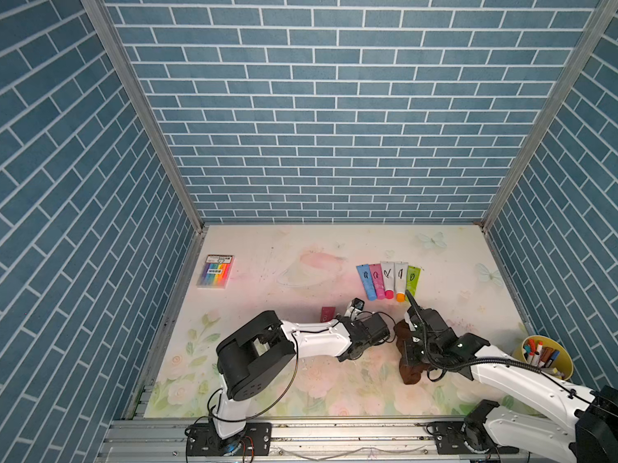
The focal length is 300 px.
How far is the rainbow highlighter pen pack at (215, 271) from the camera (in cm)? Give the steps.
Edge pixels: (211, 288), (219, 254)
Physical size ≈ 12.5 cm
Size in the image = √((219 − 211)² + (288 − 254)²) = 35 px
Depth = focal length × physical size ÷ size in the image = 300 × 12.5 ÷ 35 = 107.1 cm
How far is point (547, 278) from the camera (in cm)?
93.0
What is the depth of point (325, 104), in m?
0.90
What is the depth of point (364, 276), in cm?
105.4
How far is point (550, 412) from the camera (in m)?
0.47
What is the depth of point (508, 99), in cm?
88.9
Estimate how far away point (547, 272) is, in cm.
93.4
